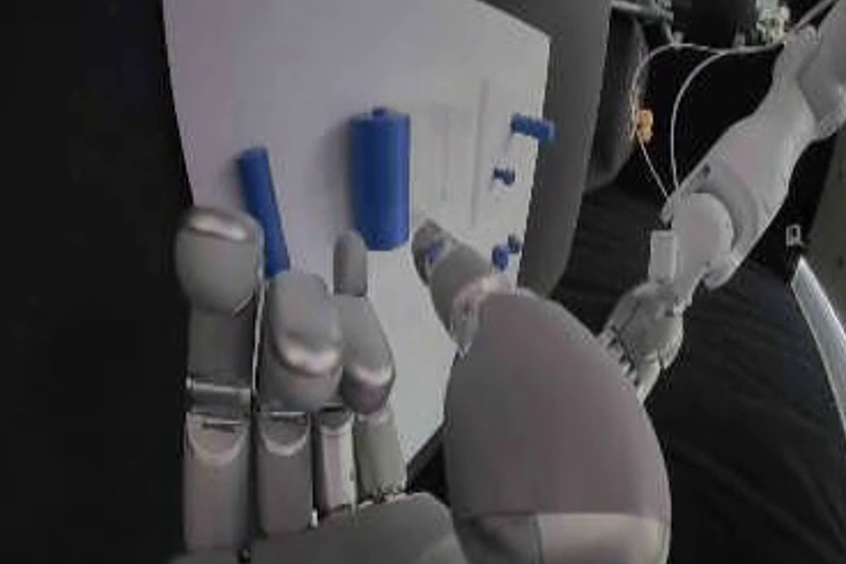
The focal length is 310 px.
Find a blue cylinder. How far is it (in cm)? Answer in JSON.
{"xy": [380, 141], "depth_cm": 14.2}
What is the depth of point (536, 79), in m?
0.30
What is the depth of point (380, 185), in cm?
15.3
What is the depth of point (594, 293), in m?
1.30
